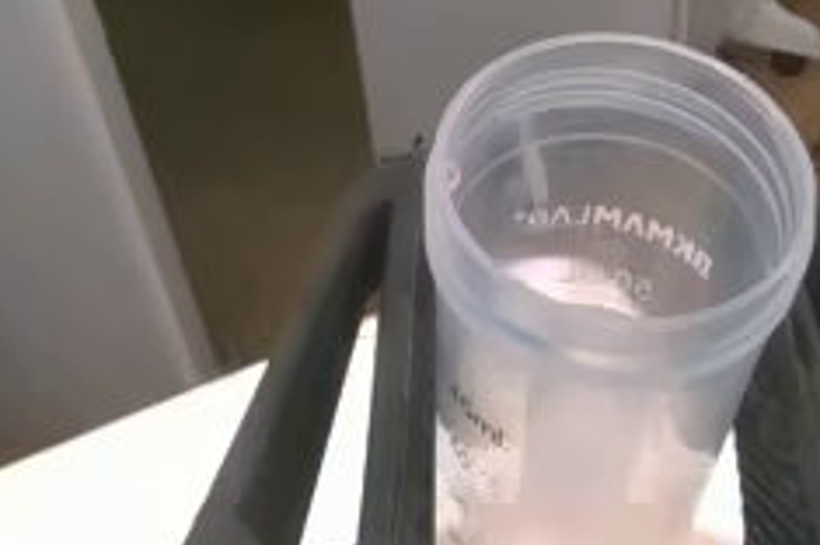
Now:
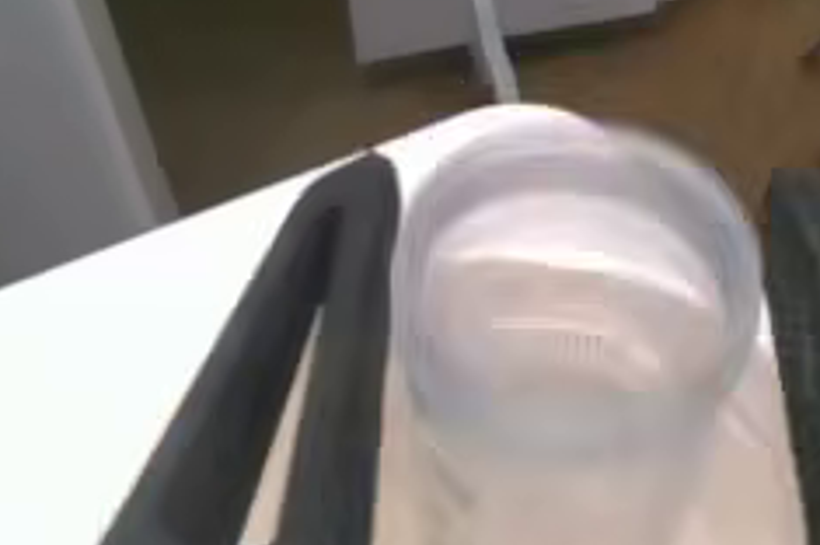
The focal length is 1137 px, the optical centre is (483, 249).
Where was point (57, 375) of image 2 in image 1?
[100, 537]
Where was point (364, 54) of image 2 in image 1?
[379, 146]
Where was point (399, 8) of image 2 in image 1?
[414, 102]
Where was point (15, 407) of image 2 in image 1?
out of view
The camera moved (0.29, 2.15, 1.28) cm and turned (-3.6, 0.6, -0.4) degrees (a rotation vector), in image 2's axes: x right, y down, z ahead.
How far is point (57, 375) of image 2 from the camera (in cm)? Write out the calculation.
Match in image 1: (100, 537)
Lens distortion: small
Corrected for the turn = (100, 537) rotated by (3.6, -0.6, 0.4) degrees = (90, 460)
Disparity in y = 460 - 375 = 85 px
Pixels from centre = 460 - 249 = 211 px
Depth = (focal length · move down - pixels from centre · move ahead) / disparity = (1137 · 2.15 - 211 · 1.28) / 85 = (2444.55 - 270.08) / 85 = 2174.47 / 85 = 25.6 cm
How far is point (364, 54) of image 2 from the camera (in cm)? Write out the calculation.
Match in image 1: (379, 146)
Lens distortion: small
Corrected for the turn = (379, 146) rotated by (3.6, -0.6, 0.4) degrees = (367, 73)
Disparity in y = 73 - 54 = 19 px
Pixels from centre = 73 - 249 = -176 px
Depth = (focal length · move down - pixels from centre · move ahead) / disparity = (1137 · 2.15 - (-176) · 1.28) / 19 = (2444.55 - (-225.28)) / 19 = 2669.83 / 19 = 140.5 cm
